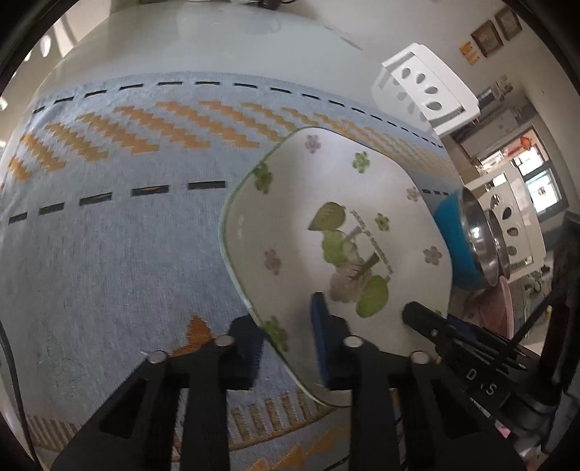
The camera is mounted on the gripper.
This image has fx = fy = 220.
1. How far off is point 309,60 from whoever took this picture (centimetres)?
Estimated at 27.1 cm.
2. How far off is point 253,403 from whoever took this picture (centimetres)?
Estimated at 10.4 cm.
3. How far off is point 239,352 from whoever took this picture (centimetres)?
Estimated at 7.4 cm.
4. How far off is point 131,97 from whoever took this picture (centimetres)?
Estimated at 12.9 cm.
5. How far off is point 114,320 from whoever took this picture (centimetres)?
Estimated at 8.8 cm.
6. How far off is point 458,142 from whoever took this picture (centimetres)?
Estimated at 319.5 cm.
